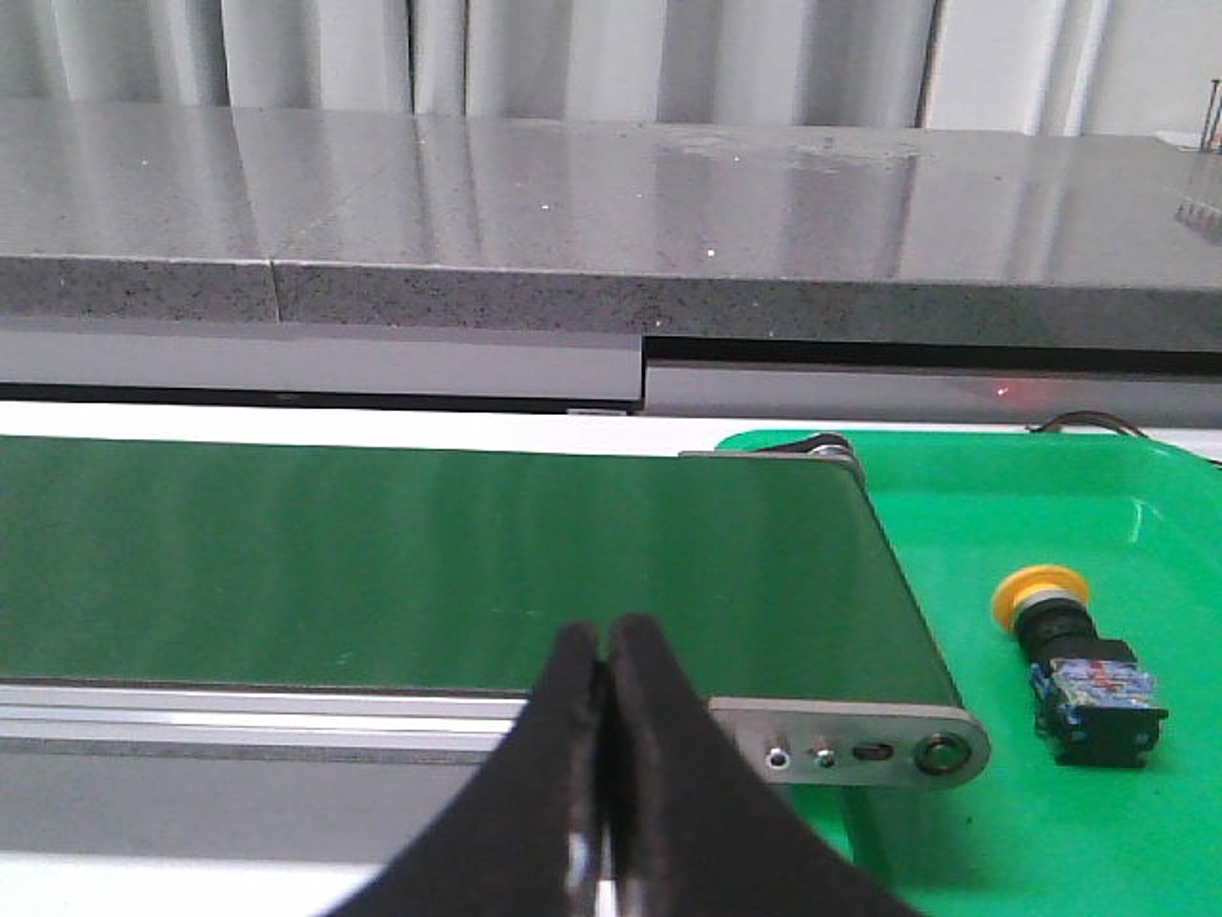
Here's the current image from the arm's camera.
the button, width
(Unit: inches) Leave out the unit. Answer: 1.5
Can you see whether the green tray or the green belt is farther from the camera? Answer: green tray
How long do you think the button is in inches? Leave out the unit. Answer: 3.2
